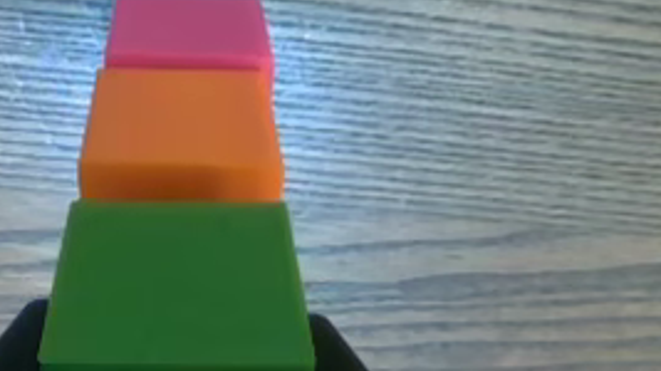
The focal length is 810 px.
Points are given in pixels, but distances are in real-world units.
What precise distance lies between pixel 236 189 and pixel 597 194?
0.14 metres

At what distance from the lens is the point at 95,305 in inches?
3.10

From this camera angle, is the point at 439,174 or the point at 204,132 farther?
the point at 439,174

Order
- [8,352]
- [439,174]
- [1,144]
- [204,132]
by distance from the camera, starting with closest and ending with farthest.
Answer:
[8,352] < [204,132] < [1,144] < [439,174]

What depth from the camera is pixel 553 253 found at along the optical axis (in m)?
0.23

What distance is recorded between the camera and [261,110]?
11.2 cm

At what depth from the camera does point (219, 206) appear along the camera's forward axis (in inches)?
3.60

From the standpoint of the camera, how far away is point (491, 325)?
0.775 ft

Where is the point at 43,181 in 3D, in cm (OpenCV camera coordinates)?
(-6.9, 0.0, 18.9)

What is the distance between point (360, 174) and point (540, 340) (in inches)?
3.05

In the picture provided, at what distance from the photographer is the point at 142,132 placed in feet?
0.34

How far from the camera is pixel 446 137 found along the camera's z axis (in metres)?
0.20

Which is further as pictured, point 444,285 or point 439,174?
point 444,285

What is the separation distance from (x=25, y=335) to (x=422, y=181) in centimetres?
13.9

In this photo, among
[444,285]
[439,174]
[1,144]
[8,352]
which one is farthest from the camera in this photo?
[444,285]

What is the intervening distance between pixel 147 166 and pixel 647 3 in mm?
132

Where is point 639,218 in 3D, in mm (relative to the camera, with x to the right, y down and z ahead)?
(75, 7, 222)

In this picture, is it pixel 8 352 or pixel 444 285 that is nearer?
pixel 8 352

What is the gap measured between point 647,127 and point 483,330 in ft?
0.23

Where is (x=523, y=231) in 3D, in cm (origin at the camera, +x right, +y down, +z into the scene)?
(4.7, 1.1, 21.9)

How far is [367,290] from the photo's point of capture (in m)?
0.22

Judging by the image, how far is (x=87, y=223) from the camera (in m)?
0.09

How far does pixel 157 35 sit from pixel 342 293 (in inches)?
4.53
